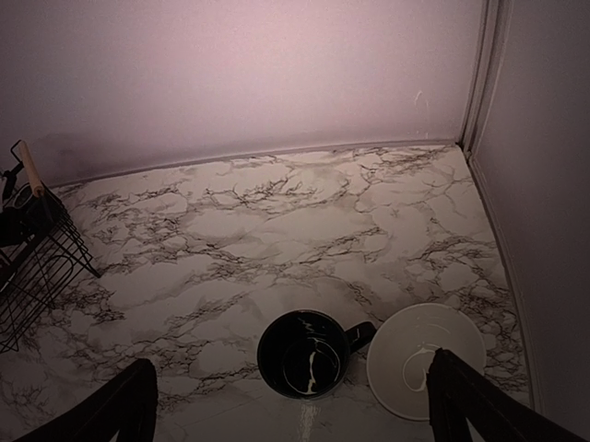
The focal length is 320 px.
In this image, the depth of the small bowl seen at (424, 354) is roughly 30 cm.
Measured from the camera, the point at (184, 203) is 55 cm away.
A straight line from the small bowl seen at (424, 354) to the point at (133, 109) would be 61 cm long.
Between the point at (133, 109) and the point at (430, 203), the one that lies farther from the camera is the point at (133, 109).
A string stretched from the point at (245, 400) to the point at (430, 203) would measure 38 cm.
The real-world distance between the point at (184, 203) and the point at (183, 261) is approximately 12 cm.
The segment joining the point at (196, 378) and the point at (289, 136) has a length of 43 cm.
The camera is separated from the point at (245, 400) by 33 cm.
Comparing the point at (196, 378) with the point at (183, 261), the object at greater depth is the point at (183, 261).
